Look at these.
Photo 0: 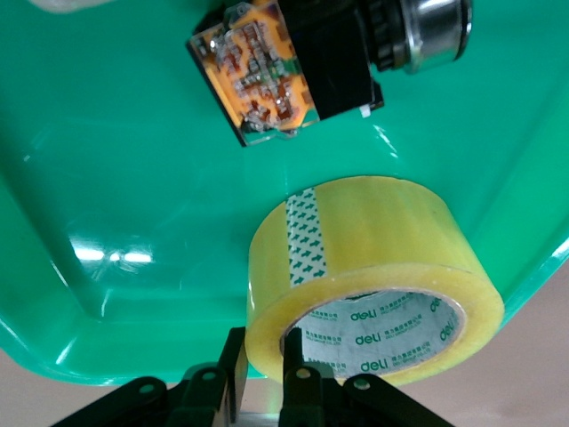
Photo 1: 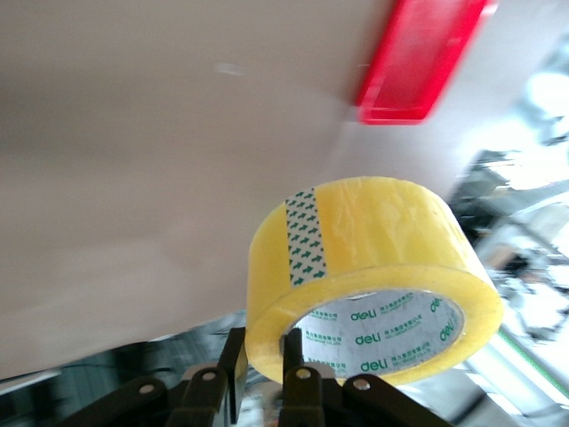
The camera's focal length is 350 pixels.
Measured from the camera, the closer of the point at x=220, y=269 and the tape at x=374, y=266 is the tape at x=374, y=266.
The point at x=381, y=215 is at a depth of 12.8 cm.
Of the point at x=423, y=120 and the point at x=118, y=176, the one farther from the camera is the point at x=423, y=120.
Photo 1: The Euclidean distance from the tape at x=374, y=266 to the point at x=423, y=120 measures 79.5 cm.
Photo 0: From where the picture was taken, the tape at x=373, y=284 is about 11.8 cm away.
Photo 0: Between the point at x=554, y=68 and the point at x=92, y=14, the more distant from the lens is the point at x=554, y=68.
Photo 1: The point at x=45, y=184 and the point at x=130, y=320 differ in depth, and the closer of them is the point at x=45, y=184.
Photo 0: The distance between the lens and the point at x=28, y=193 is 13.9 cm.
